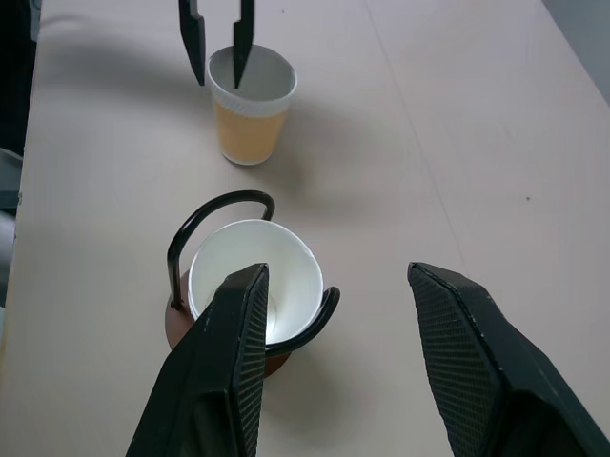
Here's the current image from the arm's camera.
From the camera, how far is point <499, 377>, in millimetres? 61
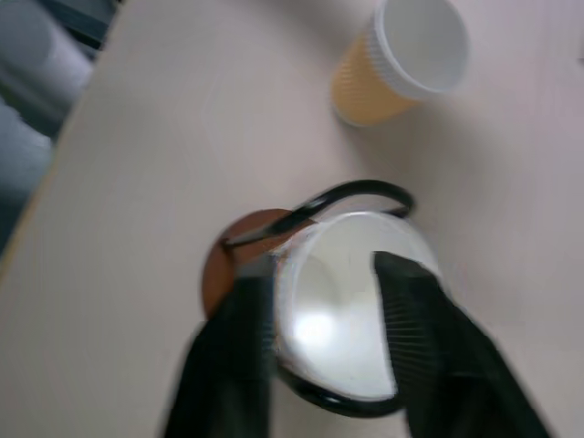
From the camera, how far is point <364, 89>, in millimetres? 239
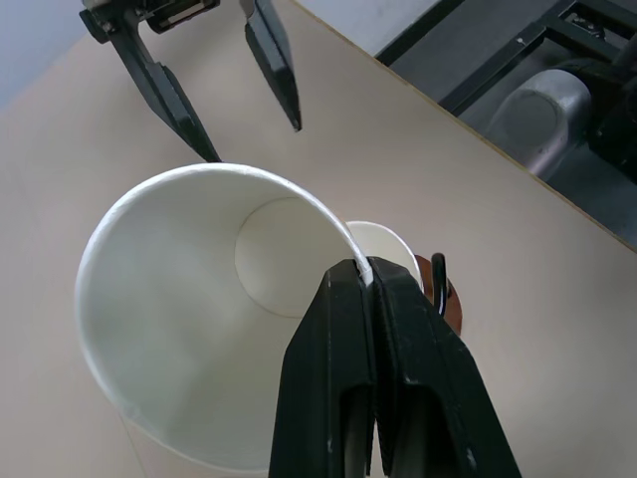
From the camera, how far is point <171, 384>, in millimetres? 106
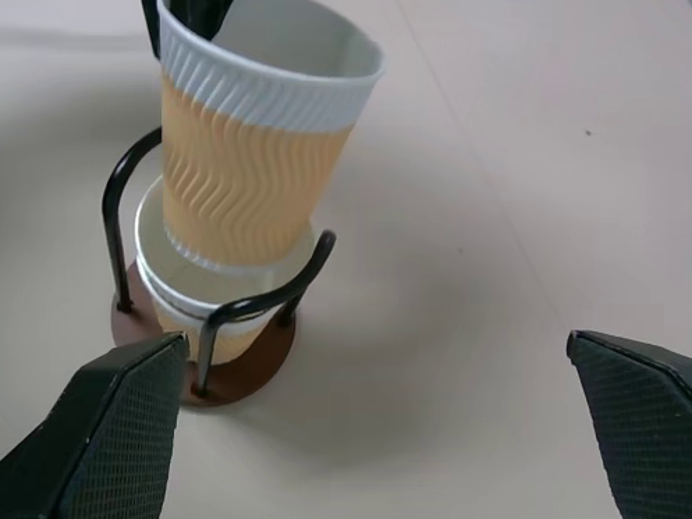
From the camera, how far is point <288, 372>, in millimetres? 315
